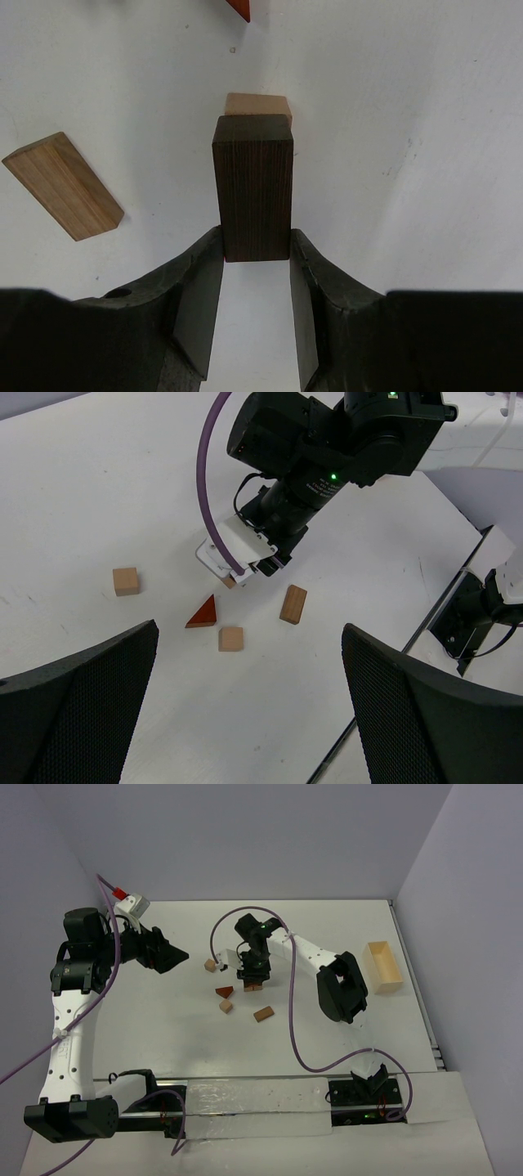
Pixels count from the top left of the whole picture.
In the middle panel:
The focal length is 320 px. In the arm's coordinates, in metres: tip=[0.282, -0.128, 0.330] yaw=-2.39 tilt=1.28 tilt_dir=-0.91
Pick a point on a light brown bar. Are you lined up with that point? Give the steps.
Light brown bar: at (292, 603)
Spot straight below the gripper: (187, 688)
Gap right in the image ~ 0.153 m
Gap up in the image ~ 0.136 m
Image right, in the arm's axes = (cos(yaw), sin(yaw)) = (cos(-2.39), sin(-2.39)) = (-0.731, -0.683)
Image up, in the arm's axes = (-sin(yaw), cos(yaw)) = (0.683, -0.731)
Move = gap right * image right + gap up * image up = 0.153 * (-0.731, -0.683) + 0.136 * (0.683, -0.731) = (-0.019, -0.204) m
New position = tip + move = (0.282, -0.128) + (-0.019, -0.204) = (0.263, -0.332) m
Distance to move = sqrt((-0.019)**2 + (-0.204)**2) = 0.205 m
Lined up (within 0.02 m)? 0.205 >= 0.02, so no
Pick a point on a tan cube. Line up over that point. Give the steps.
Tan cube: at (230, 639)
Spot straight below the gripper: (187, 688)
Gap right in the image ~ 0.052 m
Gap up in the image ~ 0.065 m
Image right, in the arm's axes = (cos(yaw), sin(yaw)) = (cos(-2.39), sin(-2.39)) = (-0.731, -0.683)
Image up, in the arm's axes = (-sin(yaw), cos(yaw)) = (0.683, -0.731)
Move = gap right * image right + gap up * image up = 0.052 * (-0.731, -0.683) + 0.065 * (0.683, -0.731) = (0.006, -0.083) m
New position = tip + move = (0.282, -0.128) + (0.006, -0.083) = (0.288, -0.211) m
Distance to move = sqrt(0.006**2 + (-0.083)**2) = 0.083 m
Lined up before moving (within 0.02 m)? 0.083 >= 0.02, so no
